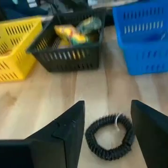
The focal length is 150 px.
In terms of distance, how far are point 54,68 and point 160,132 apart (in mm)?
207

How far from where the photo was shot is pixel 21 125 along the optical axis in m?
0.198

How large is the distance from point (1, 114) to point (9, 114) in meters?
0.013

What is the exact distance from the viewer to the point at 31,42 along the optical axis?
0.243 metres

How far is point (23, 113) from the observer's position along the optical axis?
21.3cm

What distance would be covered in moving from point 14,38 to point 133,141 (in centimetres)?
33.6

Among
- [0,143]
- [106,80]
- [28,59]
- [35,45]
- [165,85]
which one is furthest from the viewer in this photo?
[28,59]

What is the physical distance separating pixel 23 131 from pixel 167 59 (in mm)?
200

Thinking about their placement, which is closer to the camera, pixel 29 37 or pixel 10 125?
pixel 10 125

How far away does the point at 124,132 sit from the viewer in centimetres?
15.9

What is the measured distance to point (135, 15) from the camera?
286 millimetres

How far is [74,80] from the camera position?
0.241 meters

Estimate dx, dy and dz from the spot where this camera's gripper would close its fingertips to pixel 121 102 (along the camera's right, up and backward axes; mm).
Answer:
(27, -6, -81)

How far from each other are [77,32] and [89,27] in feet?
0.079

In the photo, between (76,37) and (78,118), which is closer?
(78,118)

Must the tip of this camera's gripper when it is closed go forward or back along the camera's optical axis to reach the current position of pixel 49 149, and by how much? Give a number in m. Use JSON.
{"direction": "back", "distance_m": 0.062}

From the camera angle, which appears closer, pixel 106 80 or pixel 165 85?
pixel 165 85

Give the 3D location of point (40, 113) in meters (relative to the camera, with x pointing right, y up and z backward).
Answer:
(-0.057, -0.039, -0.206)

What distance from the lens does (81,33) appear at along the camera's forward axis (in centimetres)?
24.4

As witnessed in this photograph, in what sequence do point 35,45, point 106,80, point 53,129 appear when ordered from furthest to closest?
point 35,45
point 106,80
point 53,129

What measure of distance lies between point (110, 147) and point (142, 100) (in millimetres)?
71

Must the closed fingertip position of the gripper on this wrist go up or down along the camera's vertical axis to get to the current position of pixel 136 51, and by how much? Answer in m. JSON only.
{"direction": "up", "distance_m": 0.057}

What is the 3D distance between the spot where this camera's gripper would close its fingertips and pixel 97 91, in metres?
0.105

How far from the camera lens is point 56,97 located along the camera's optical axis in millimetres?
222

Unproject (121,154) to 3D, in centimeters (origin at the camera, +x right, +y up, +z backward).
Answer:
(3.5, -6.5, -13.9)

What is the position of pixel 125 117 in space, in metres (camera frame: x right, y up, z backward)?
(0.047, -0.037, -0.168)

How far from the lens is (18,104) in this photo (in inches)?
9.02
